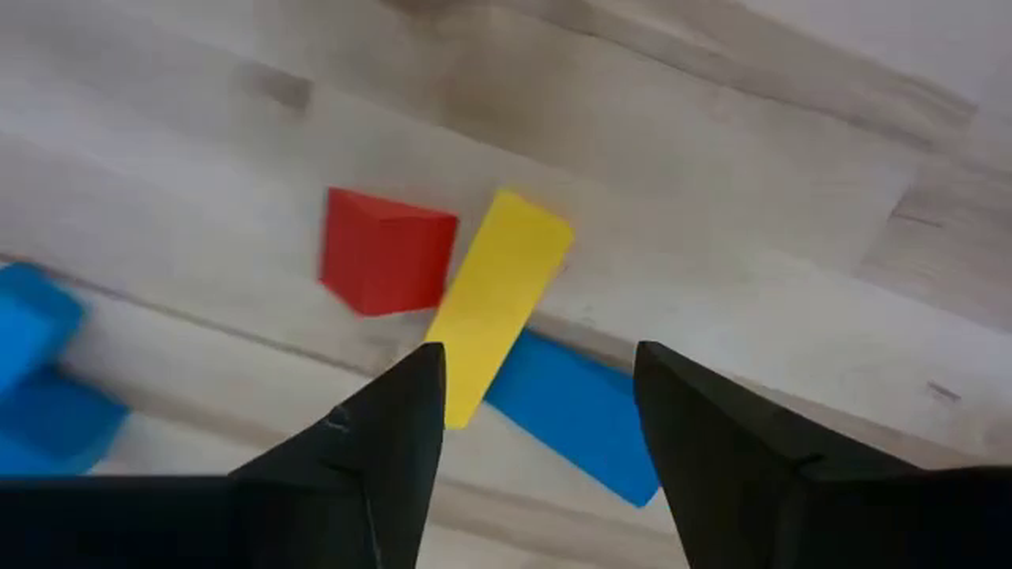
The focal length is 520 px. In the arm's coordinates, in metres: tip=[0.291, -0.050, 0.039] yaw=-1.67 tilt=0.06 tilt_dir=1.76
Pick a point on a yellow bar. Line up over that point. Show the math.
Yellow bar: at (494, 305)
Going straight down, the gripper lands at: (549, 295)
Offset right in the picture ≈ -0.016 m
Offset up in the picture ≈ -0.004 m
Picture right, in the arm's axes = (cos(yaw), sin(yaw)) = (cos(-1.67), sin(-1.67)) = (-0.099, -0.995)
Picture up, in the arm's axes = (-sin(yaw), cos(yaw)) = (0.995, -0.099)
Move = offset right · picture right + offset up · picture up = -0.016 · (-0.099, -0.995) + (-0.004) · (0.995, -0.099) = (-0.002, 0.016) m
New position = tip + move = (0.291, -0.050) + (-0.002, 0.016) = (0.289, -0.034) m
Length of the move = √((-0.002)² + 0.016²) = 0.016 m
Lined up before moving (within 0.02 m)? 0.016 < 0.02, so yes
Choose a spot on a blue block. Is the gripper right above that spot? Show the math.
Blue block: at (577, 413)
Going straight down, the gripper lands at: (549, 295)
Offset right in the picture ≈ 0.011 m
Offset up in the picture ≈ -0.043 m
Picture right, in the arm's axes = (cos(yaw), sin(yaw)) = (cos(-1.67), sin(-1.67)) = (-0.099, -0.995)
Picture up, in the arm's axes = (-sin(yaw), cos(yaw)) = (0.995, -0.099)
Move = offset right · picture right + offset up · picture up = 0.011 · (-0.099, -0.995) + (-0.043) · (0.995, -0.099) = (-0.044, -0.007) m
New position = tip + move = (0.291, -0.050) + (-0.044, -0.007) = (0.247, -0.057) m
Length of the move = √((-0.044)² + (-0.007)²) = 0.045 m
Lined up (within 0.02 m)? 0.045 ≥ 0.02, so no
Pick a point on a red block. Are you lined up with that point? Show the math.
Red block: at (383, 250)
Going straight down, the gripper lands at: (549, 295)
Offset right in the picture ≈ -0.047 m
Offset up in the picture ≈ 0.011 m
Picture right, in the arm's axes = (cos(yaw), sin(yaw)) = (cos(-1.67), sin(-1.67)) = (-0.099, -0.995)
Picture up, in the arm's axes = (-sin(yaw), cos(yaw)) = (0.995, -0.099)
Move = offset right · picture right + offset up · picture up = -0.047 · (-0.099, -0.995) + 0.011 · (0.995, -0.099) = (0.016, 0.046) m
New position = tip + move = (0.291, -0.050) + (0.016, 0.046) = (0.307, -0.004) m
Length of the move = √(0.016² + 0.046²) = 0.049 m
Lined up (within 0.02 m)? 0.049 ≥ 0.02, so no
